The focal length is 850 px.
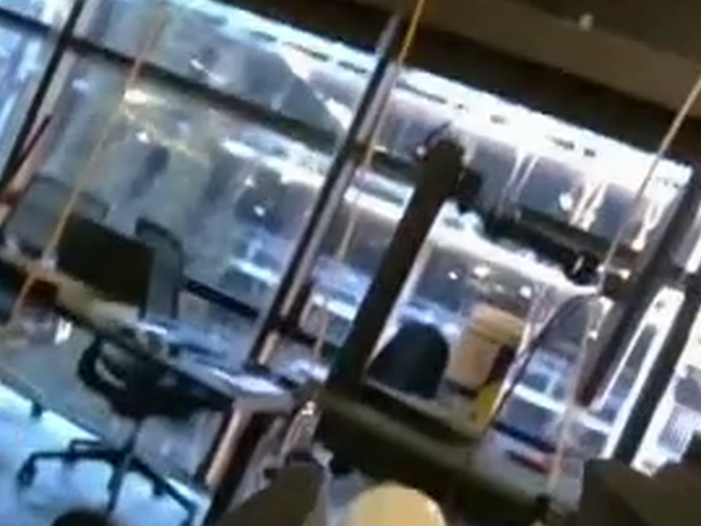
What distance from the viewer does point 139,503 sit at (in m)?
3.318

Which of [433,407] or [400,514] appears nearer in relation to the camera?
[400,514]

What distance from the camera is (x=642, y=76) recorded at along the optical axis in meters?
3.332

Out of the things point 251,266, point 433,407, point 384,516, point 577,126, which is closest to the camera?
point 384,516

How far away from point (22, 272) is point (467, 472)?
1.710 m

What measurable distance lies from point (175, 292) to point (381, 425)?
202.6 centimetres

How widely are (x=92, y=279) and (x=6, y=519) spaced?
902 mm

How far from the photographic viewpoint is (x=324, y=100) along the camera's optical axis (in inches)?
154.45

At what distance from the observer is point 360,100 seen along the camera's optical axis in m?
3.863

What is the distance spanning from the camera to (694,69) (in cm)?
327.5

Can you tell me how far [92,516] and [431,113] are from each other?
10.584 feet

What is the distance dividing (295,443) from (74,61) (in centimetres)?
360.4

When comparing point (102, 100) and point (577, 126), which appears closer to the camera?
point (577, 126)

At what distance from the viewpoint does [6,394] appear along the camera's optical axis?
12.833 feet

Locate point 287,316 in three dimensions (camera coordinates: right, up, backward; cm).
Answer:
(-28.5, -25.0, -385.8)

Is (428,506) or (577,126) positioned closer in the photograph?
(428,506)

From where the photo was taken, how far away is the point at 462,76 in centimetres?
370.6

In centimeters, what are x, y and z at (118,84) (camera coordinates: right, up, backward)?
(-113.6, 86.6, -423.1)

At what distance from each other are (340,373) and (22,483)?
2389mm

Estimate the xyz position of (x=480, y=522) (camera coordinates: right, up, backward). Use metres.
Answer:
(0.169, -0.336, -1.064)

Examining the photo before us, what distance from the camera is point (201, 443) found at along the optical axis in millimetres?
3593

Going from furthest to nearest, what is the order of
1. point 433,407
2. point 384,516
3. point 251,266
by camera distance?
point 251,266
point 433,407
point 384,516

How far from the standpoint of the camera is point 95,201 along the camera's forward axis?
4098 millimetres
